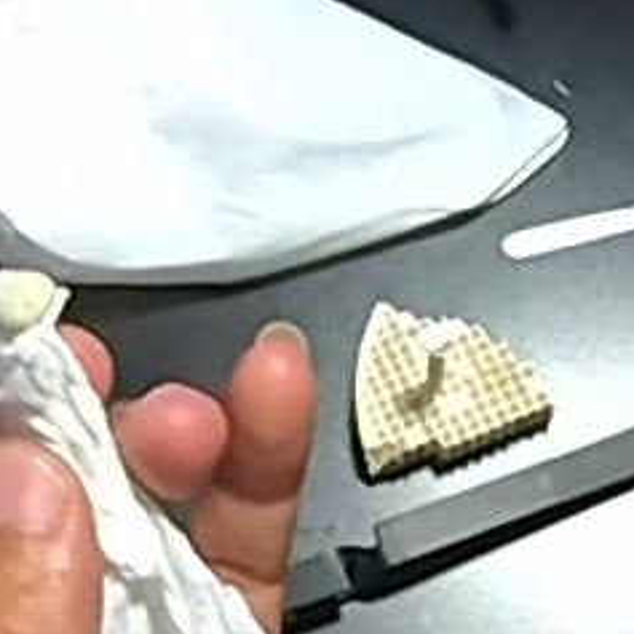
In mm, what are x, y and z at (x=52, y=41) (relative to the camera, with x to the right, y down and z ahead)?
(-49, -51, 297)

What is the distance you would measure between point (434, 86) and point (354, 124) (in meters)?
0.019

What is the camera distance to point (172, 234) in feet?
0.913

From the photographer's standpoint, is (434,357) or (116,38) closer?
(434,357)

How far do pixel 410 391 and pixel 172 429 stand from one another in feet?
0.277

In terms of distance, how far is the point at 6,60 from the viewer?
11.47 inches

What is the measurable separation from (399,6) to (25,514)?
0.527 ft

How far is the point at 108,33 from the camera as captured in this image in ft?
0.993

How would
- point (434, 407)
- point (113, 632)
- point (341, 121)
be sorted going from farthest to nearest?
point (341, 121)
point (434, 407)
point (113, 632)

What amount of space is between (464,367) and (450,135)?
5.0 centimetres

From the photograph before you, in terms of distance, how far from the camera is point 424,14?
310 mm

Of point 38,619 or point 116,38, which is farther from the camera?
point 116,38

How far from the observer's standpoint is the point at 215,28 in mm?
307

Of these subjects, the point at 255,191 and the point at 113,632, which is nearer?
the point at 113,632

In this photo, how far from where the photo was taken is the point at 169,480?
7.70 inches

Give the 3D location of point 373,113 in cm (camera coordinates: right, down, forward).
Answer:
(1.1, -3.9, 29.8)

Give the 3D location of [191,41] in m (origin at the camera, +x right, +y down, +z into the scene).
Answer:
(-0.024, -0.053, 0.306)

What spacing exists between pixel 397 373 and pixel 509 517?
0.033 meters

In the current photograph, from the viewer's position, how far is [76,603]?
18.2 centimetres

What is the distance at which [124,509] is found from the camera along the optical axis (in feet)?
0.643

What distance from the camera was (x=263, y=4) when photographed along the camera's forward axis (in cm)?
31.2

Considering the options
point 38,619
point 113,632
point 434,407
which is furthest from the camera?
point 434,407

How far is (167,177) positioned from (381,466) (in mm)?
67
